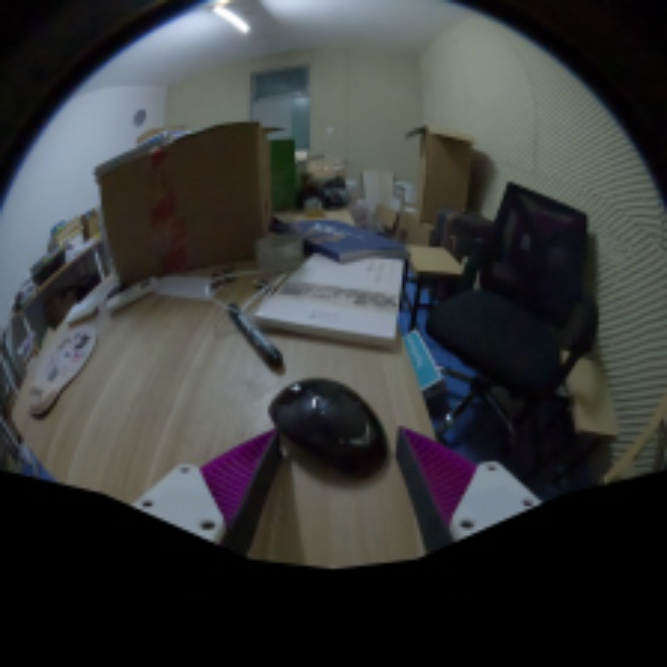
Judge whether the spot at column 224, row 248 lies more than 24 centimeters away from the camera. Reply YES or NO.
YES
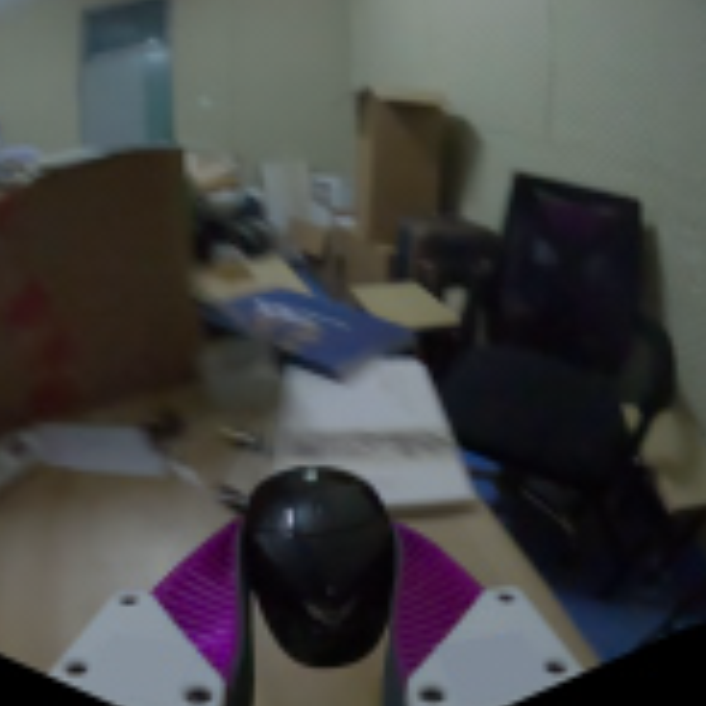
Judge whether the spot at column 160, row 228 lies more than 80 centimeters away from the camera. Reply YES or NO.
NO
